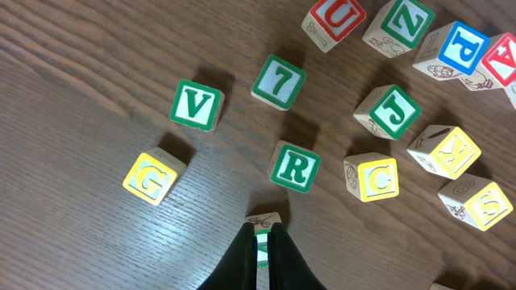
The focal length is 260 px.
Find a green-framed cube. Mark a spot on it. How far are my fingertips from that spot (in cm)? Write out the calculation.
Where the fingertips would meet: at (257, 237), depth ≈ 9.5 cm
Green-framed cube: at (199, 99), depth ≈ 18.2 cm
Ahead = object depth - fingertip depth = 18.2 - 9.5 = 8.7 cm
Right of the fingertips ≈ -4.1 cm
Down from the fingertips ≈ -6.5 cm
Total distance = √(ahead² + right² + down²) = √(8.7² + (-4.1)² + (-6.5)²) = 11.6 cm
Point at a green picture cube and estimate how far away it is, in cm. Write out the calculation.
Position in the image: (276, 88)
Edges: (259, 73), (298, 94)
Size in pixels = √((298 - 259)² + (94 - 73)²) = 44 px
Real size ≈ 3.0 cm
Depth = focal length × real size / size in pixels = 260 × 3.0 / 44 = 17.7 cm
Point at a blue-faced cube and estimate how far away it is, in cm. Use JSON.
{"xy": [454, 47], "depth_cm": 18.5}
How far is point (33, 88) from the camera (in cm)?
20.4
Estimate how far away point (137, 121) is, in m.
0.211
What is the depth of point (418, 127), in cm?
22.1
